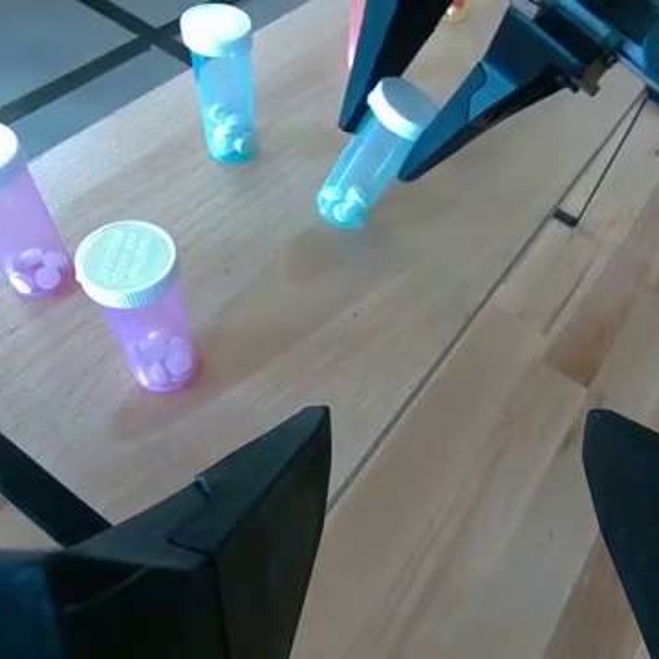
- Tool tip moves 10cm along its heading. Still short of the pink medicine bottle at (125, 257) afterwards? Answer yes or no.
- no
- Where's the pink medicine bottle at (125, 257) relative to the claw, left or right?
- left
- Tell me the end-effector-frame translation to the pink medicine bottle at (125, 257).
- left 9.0cm / up 2.0cm / forward 6.2cm
